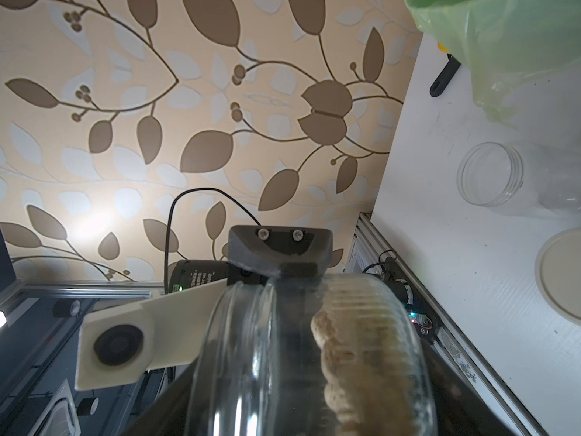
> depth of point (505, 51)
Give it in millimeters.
Roughly 109 mm.
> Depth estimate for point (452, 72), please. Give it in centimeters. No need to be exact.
43 cm from the camera.
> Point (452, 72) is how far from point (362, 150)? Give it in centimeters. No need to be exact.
30 cm
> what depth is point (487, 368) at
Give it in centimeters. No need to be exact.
Its depth is about 33 cm.
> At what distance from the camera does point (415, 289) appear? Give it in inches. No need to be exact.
Somewhere near 19 in.
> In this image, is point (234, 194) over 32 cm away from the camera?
Yes
